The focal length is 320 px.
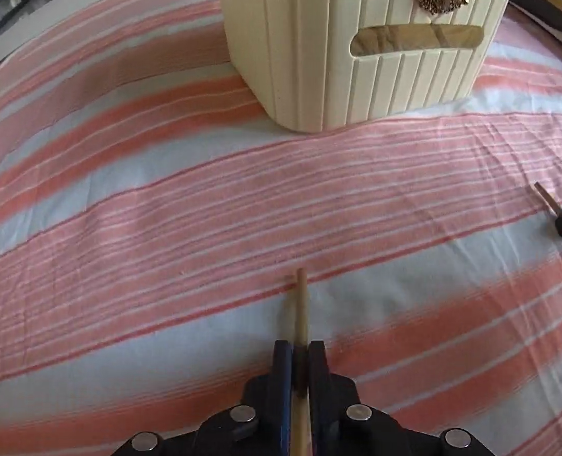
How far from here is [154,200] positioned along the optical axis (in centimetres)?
15.8

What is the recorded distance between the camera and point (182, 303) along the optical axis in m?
0.131

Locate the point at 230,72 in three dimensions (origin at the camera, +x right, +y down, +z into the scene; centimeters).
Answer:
(-3.7, -11.3, 21.0)

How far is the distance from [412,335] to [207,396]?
0.289 ft

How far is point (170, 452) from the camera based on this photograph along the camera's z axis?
0.205 ft

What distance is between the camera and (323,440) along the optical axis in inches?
2.60

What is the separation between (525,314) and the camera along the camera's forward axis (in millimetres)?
118

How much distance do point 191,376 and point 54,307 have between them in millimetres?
87

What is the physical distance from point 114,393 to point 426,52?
0.228 m

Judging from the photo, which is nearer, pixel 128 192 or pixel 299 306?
pixel 299 306

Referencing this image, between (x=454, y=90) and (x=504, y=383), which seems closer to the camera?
(x=504, y=383)

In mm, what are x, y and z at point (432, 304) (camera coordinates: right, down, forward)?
(66, 32, 125)

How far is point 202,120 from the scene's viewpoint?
0.184 m

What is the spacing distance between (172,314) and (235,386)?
4.1 cm

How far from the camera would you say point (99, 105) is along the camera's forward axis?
8.05 inches

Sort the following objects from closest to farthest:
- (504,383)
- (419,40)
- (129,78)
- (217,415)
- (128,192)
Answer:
1. (217,415)
2. (504,383)
3. (419,40)
4. (128,192)
5. (129,78)

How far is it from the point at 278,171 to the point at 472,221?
4.10 inches

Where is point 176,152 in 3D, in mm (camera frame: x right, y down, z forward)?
(-59, -44, 173)

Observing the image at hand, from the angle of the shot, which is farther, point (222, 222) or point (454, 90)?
point (454, 90)

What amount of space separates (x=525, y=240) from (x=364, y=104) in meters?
0.117

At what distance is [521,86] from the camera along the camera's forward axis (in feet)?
0.681

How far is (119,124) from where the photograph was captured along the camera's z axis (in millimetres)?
190

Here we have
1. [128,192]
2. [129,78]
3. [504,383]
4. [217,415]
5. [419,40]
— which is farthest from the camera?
[129,78]
